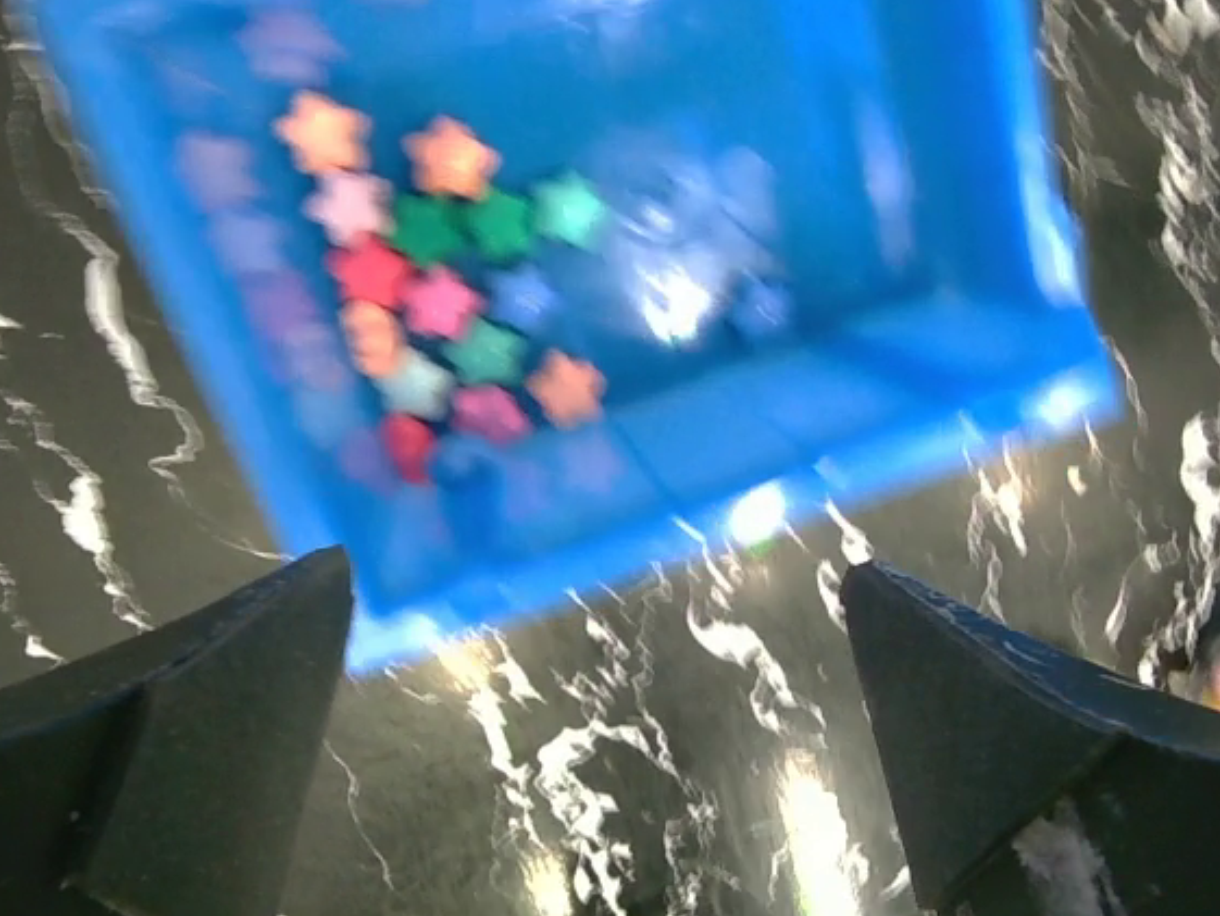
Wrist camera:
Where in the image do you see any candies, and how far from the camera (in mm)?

(438, 305), 273 millimetres

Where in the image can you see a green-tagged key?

no green-tagged key visible

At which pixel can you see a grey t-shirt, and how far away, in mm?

no grey t-shirt in this image

